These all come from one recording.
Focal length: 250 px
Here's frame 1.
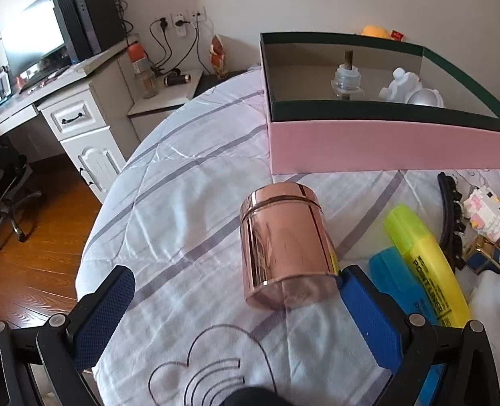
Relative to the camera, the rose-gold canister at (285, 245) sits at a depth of 102 mm.
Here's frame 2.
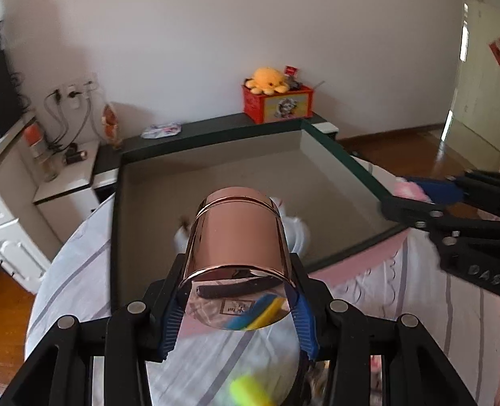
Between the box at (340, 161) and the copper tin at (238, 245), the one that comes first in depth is the copper tin.
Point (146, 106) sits 1068 mm from the camera.
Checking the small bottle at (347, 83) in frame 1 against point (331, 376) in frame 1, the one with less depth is point (331, 376) in frame 1.
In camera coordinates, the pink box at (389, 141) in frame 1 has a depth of 154 mm.
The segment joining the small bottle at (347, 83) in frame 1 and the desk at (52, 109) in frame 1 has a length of 1012 mm.
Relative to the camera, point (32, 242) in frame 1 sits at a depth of 1042 mm.
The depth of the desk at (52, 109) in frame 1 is 674 mm.
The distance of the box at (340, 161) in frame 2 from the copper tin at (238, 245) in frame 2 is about 255 mm.
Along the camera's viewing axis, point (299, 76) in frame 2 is 1298 mm out.
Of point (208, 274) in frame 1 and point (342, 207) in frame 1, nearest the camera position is point (208, 274) in frame 1.
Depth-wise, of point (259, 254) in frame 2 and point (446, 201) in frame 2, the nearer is point (259, 254) in frame 2.
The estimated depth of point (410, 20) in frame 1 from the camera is 861 mm.
